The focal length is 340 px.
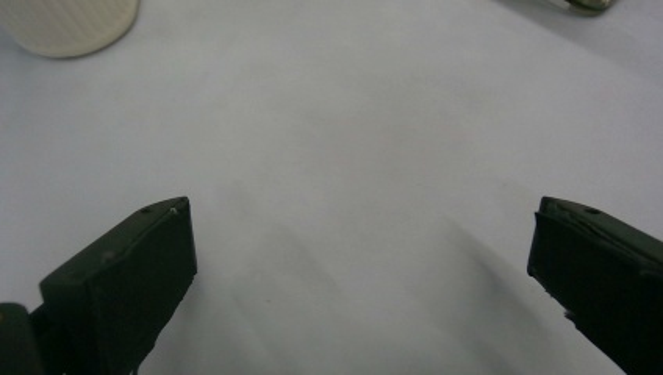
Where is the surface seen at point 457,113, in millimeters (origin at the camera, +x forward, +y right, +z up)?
(137, 52, 30)

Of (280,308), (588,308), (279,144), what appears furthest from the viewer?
(279,144)

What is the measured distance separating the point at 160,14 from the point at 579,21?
0.660 ft

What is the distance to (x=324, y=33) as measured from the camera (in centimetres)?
15.8

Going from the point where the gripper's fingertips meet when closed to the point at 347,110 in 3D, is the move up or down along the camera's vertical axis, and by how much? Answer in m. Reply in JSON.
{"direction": "up", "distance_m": 0.040}

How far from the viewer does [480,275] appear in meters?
0.11

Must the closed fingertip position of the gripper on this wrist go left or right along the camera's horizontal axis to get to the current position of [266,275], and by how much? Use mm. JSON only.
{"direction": "left", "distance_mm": 30}

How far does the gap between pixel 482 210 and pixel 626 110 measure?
8.0 centimetres

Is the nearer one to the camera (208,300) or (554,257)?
(554,257)

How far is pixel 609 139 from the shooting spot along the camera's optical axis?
5.15 inches

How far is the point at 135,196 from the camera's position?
12.3 cm

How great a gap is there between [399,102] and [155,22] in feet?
0.41

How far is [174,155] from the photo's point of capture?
0.13m

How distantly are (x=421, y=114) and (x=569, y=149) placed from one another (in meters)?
0.06

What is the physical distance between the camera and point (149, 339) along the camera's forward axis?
0.222 ft

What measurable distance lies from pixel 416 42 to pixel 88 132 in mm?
145

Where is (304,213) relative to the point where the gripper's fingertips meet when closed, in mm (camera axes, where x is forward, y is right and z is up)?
(7, -18, -1)

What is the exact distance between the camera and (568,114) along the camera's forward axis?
0.446 ft

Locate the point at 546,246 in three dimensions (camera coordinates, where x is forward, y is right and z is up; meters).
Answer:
(0.079, 0.051, -0.014)

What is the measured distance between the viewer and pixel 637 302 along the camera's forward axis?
0.06 meters

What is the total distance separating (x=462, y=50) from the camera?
15.2 centimetres

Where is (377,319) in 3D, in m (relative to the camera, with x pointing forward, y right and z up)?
(0.103, 0.015, -0.040)

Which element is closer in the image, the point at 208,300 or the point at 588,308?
the point at 588,308

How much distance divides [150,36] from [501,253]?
176mm

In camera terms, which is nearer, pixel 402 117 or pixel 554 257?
pixel 554 257

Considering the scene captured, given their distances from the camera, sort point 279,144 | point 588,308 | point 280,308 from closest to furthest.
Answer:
point 588,308 < point 280,308 < point 279,144

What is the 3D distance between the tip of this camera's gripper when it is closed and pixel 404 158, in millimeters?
31
